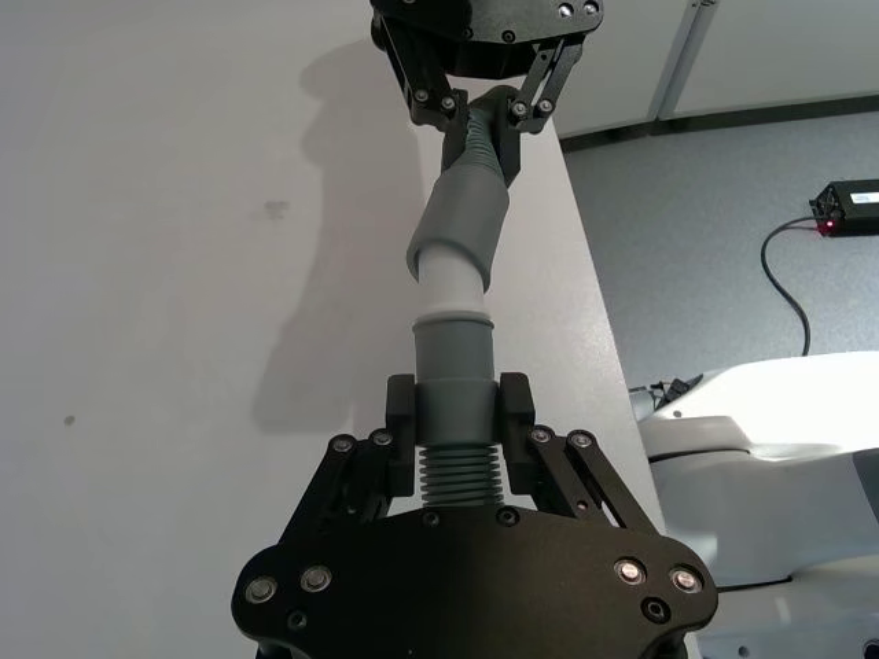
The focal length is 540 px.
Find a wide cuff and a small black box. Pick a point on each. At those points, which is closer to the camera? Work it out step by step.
Wide cuff: at (462, 218), depth ≈ 18.4 cm
Small black box: at (850, 205), depth ≈ 102.7 cm
Comparison: 18.4 < 102.7
Answer: wide cuff
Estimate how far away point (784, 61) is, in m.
1.046
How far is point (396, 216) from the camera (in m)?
0.318
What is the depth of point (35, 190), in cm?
32.5
